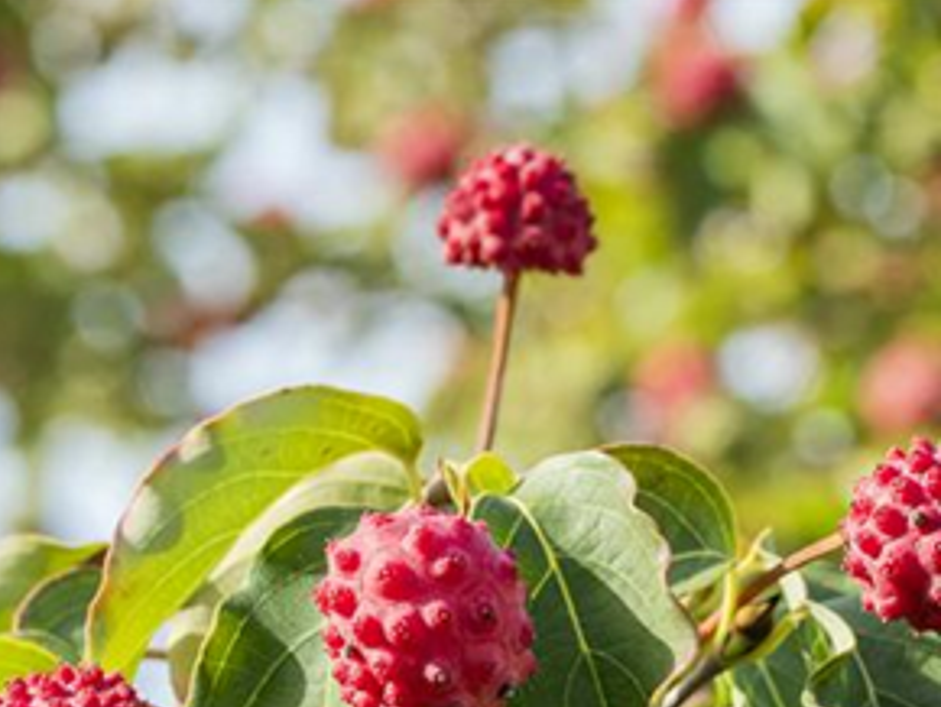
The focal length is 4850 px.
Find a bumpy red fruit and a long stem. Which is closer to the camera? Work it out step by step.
Bumpy red fruit: at (426, 627), depth ≈ 45.8 cm
Long stem: at (498, 364), depth ≈ 53.9 cm
Comparison: 45.8 < 53.9
Answer: bumpy red fruit
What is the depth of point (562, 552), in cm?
48.8
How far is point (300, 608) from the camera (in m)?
0.485
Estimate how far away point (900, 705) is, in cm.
47.8
